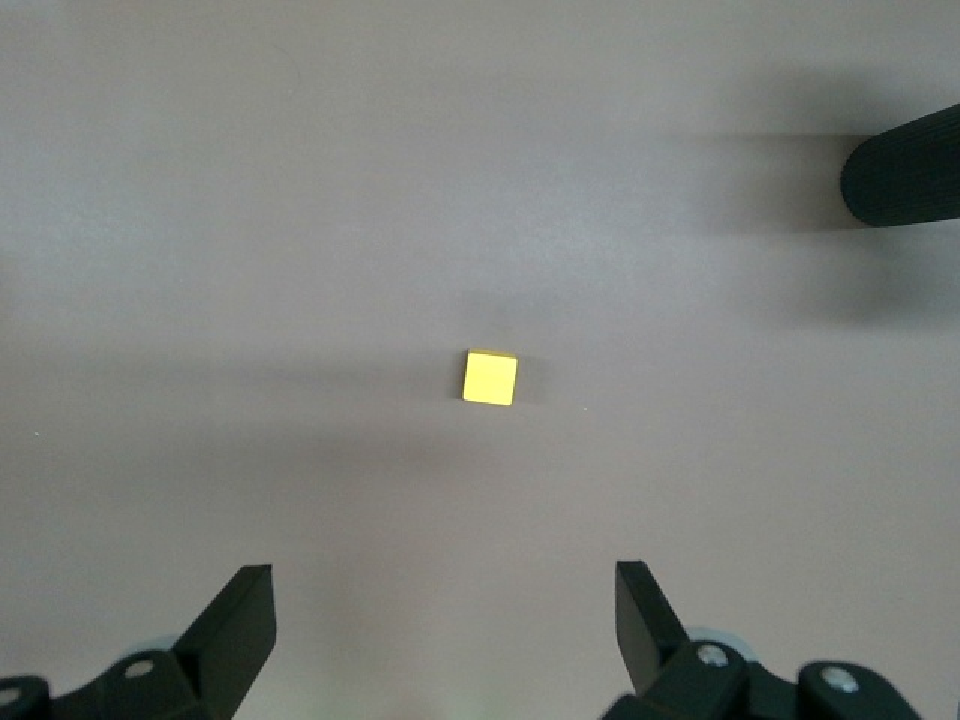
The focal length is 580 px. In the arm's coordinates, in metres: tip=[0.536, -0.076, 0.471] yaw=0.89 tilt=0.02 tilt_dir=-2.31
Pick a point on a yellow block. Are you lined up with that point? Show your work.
Yellow block: at (489, 378)
Going straight down, the gripper lands at: (478, 372)
Offset right in the image ~ 0.011 m
Offset up in the image ~ -0.005 m
Image right, in the arm's axes = (cos(yaw), sin(yaw)) = (cos(0.89), sin(0.89)) = (0.629, 0.777)
Image up, in the arm's axes = (-sin(yaw), cos(yaw)) = (-0.777, 0.629)
Move = offset right * image right + offset up * image up = 0.011 * (0.629, 0.777) + (-0.005) * (-0.777, 0.629) = (0.011, 0.005) m
Target = tip + move = (0.536, -0.076) + (0.011, 0.005) = (0.547, -0.071) m
Distance to move = sqrt(0.011**2 + 0.005**2) = 0.012 m
Lined up (within 0.02 m)? 0.012 < 0.02, so yes
